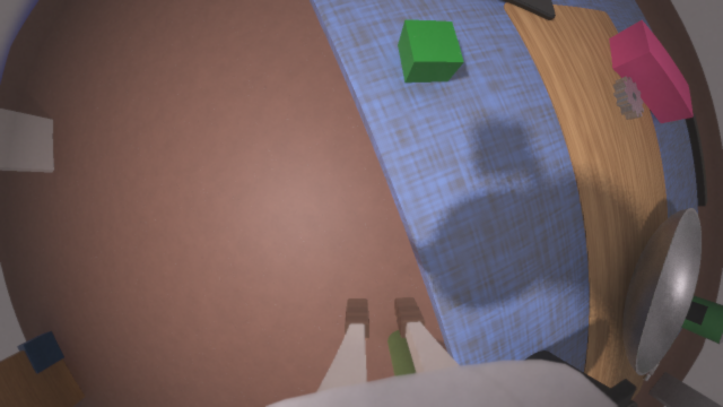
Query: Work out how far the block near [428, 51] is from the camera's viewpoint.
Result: 12.9 centimeters
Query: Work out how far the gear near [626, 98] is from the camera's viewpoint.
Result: 14.6 centimeters
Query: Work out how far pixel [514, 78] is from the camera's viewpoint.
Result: 16.1 centimeters
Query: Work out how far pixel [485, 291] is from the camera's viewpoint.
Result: 16.7 centimeters
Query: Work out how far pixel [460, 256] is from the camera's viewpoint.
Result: 16.5 centimeters
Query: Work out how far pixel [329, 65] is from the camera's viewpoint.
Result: 74.5 centimeters
